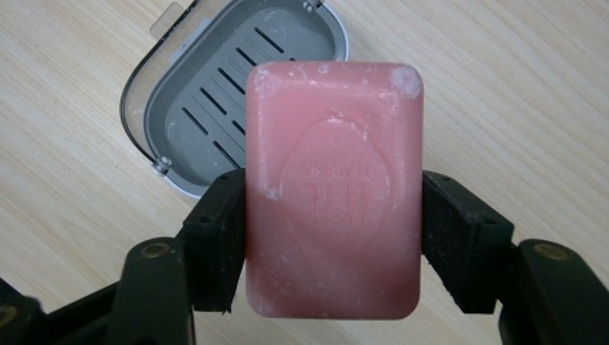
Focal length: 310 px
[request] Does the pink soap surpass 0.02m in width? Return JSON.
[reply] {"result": true}
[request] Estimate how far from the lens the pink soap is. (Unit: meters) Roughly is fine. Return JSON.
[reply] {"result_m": 0.08}
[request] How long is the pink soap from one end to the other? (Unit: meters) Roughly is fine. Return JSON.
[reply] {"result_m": 0.07}
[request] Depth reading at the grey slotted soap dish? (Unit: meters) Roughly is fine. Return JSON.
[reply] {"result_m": 0.20}
